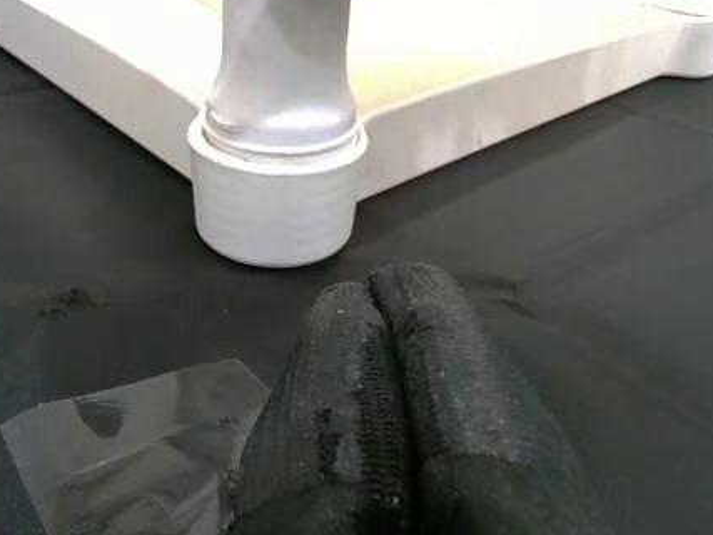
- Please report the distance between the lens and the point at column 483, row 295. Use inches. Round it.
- approx. 9 in
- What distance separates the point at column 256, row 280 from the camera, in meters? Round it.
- approx. 0.21 m
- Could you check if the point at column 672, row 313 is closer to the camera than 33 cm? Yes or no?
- yes
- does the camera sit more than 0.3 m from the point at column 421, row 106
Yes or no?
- no
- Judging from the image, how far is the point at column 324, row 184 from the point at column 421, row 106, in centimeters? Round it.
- approx. 7 cm
